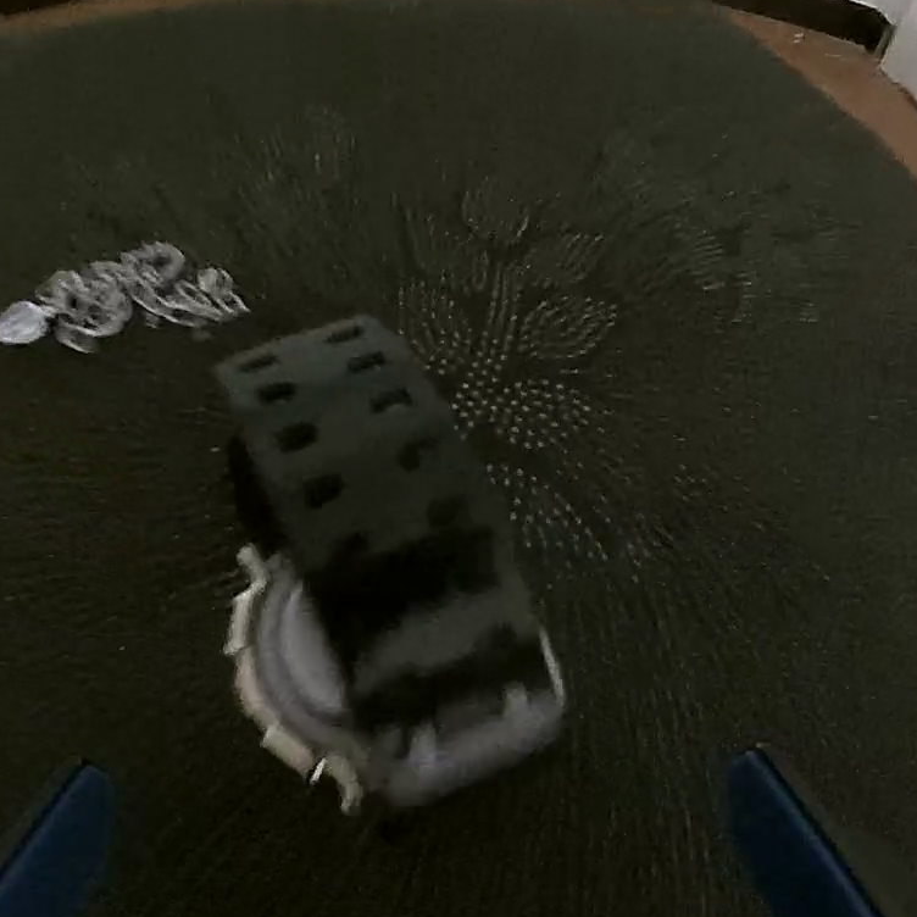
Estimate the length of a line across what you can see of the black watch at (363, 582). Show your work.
Actual size ≈ 5.7 cm
Opposite edges: (278, 337), (439, 798)
Size in the image = sqrt((439 - 278)^2 + (798 - 337)^2) = 488 px
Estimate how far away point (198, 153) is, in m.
0.189
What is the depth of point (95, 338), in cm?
16.0
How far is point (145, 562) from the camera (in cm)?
13.9
